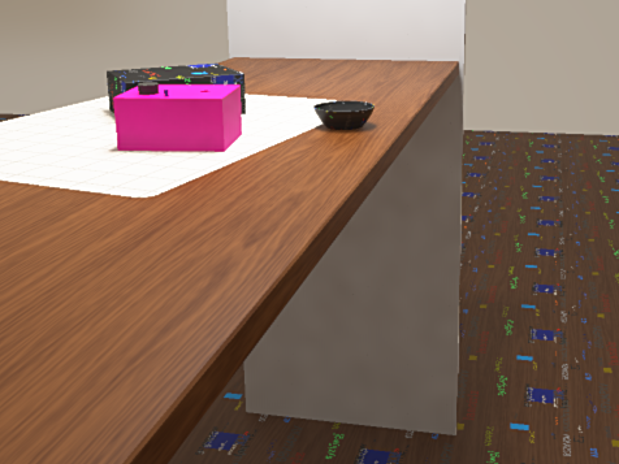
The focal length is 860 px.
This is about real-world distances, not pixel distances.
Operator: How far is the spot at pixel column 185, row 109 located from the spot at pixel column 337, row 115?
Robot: 212 mm.
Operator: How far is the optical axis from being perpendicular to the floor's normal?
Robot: 19 degrees.
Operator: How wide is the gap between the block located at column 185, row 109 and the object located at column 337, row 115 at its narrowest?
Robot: 102 mm.
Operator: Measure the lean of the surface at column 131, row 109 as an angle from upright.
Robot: 0 degrees.
